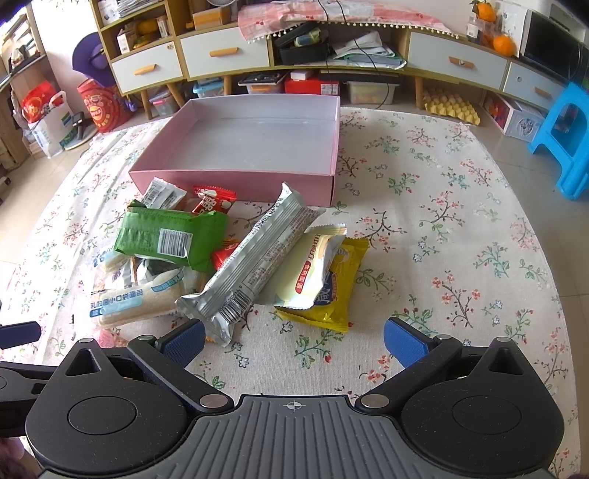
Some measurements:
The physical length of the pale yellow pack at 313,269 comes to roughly 8.4 centimetres.
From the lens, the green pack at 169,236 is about 21.2 centimetres away.
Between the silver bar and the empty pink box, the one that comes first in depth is the silver bar.
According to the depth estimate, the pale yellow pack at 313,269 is 20.3 centimetres from the camera.
